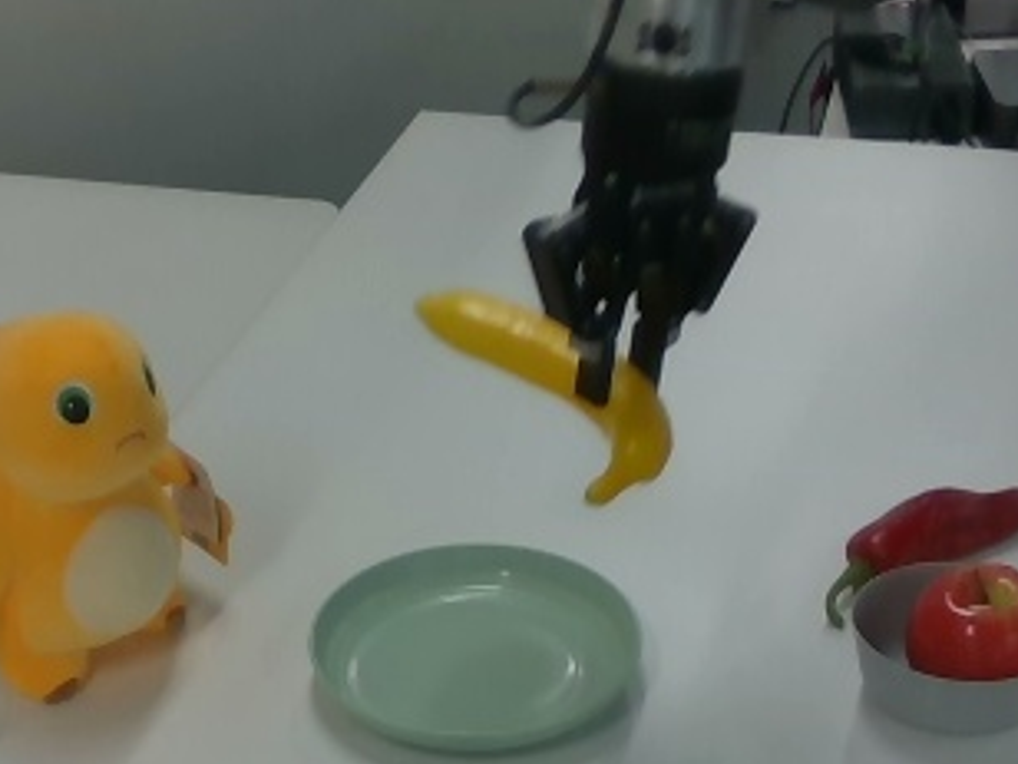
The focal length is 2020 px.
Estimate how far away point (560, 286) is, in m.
1.02
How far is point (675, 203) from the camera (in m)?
1.03
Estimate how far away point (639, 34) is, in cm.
95.8
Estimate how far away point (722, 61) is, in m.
0.96
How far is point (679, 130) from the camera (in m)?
0.98
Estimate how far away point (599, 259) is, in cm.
103.7
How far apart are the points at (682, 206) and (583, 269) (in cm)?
5.9
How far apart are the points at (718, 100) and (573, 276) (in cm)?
10.9
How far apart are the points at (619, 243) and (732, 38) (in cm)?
11.6
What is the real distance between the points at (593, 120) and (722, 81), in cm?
6.6
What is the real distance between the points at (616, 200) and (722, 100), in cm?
6.9
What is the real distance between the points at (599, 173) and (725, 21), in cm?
9.5
